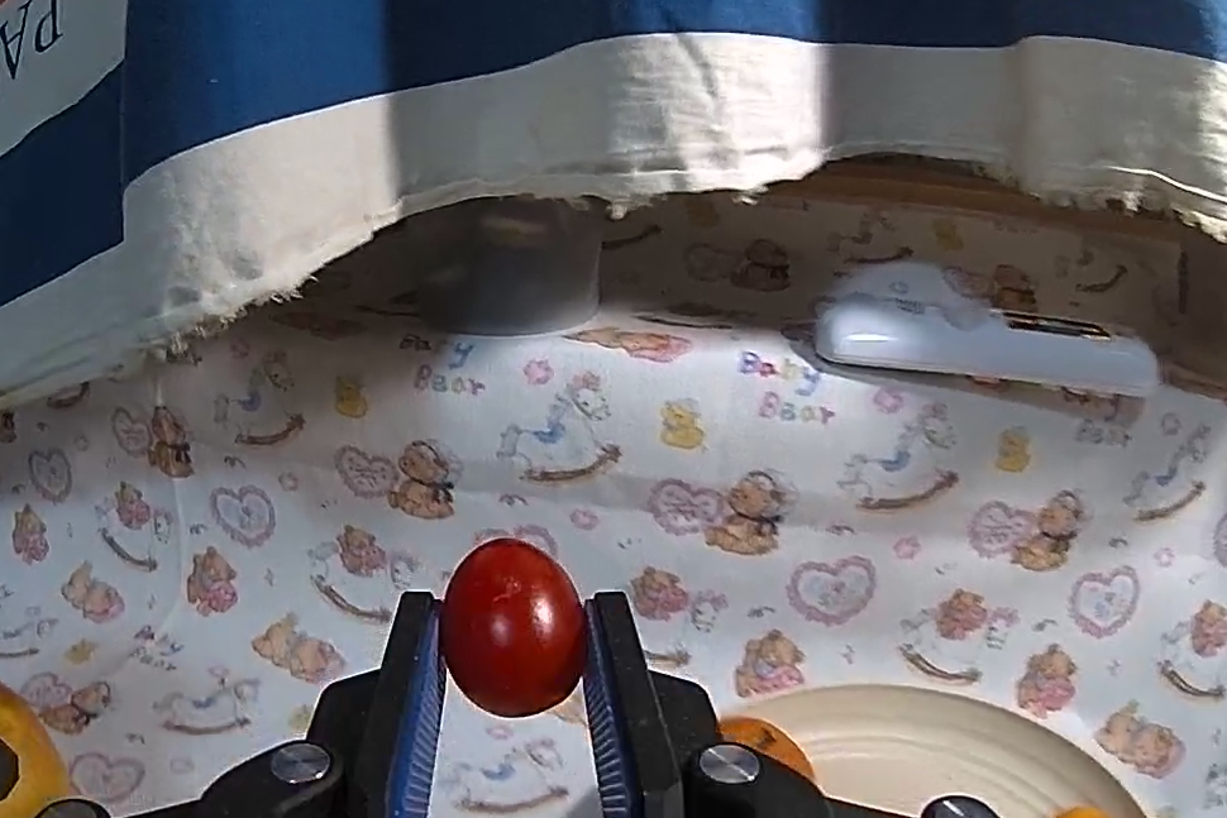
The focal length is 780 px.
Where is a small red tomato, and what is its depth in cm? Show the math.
Location: (510, 625)
Edge pixels: (512, 539), (512, 716)
Size in the image = 716 − 539 = 177 px
True size ≈ 2.7 cm
Depth = focal length × true size / size in the image = 780 × 2.7 / 177 = 11.9 cm
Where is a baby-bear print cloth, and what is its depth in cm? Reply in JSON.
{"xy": [180, 545], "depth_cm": 36.5}
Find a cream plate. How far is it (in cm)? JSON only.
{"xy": [882, 745], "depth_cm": 25.3}
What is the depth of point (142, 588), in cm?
36.7
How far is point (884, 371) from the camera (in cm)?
26.3
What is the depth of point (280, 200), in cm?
20.5
